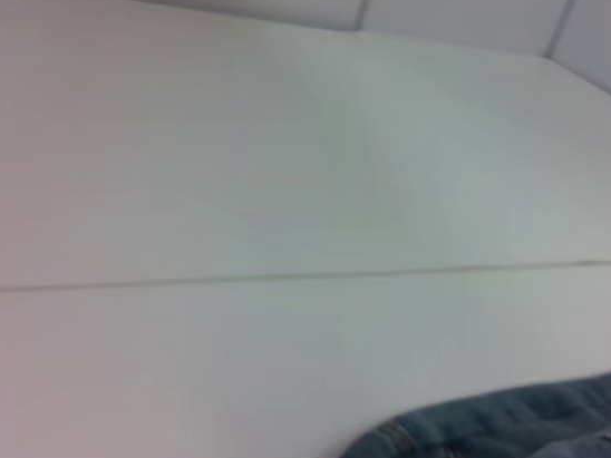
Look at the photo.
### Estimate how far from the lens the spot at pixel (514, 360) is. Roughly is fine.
44 cm.

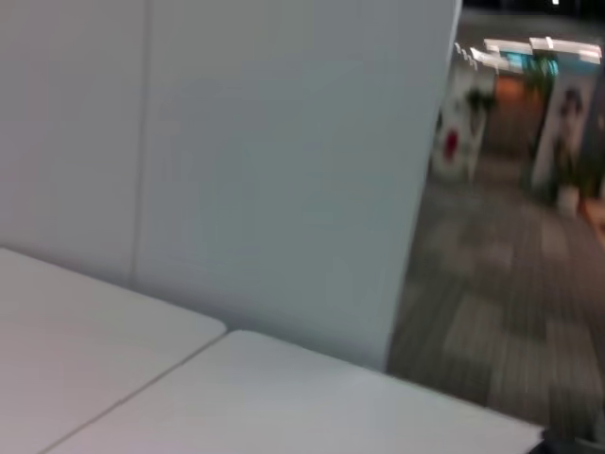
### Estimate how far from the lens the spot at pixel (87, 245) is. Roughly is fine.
88 cm.

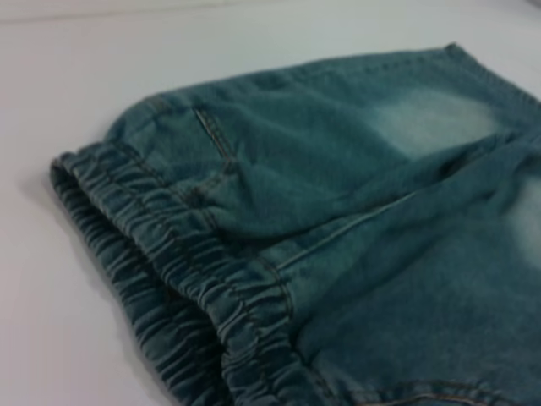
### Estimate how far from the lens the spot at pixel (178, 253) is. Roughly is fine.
27 cm.

